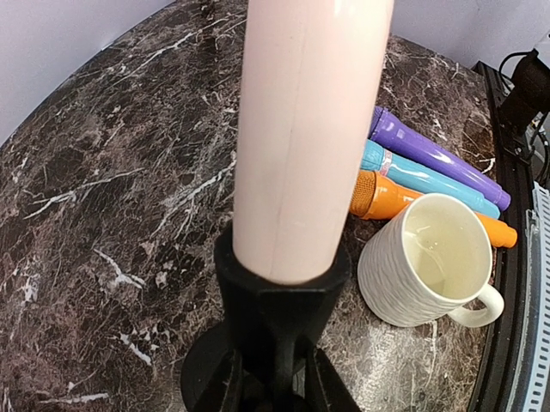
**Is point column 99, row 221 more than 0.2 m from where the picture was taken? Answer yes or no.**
yes

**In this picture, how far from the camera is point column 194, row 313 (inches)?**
9.5 in from the camera.

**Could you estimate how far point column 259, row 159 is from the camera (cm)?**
7.0 cm from the camera.

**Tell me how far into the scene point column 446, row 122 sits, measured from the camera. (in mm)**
Approximately 380 mm.

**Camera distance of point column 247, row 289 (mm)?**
It's 79 mm away.

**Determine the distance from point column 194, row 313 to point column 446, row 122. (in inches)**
roughly 16.7 in

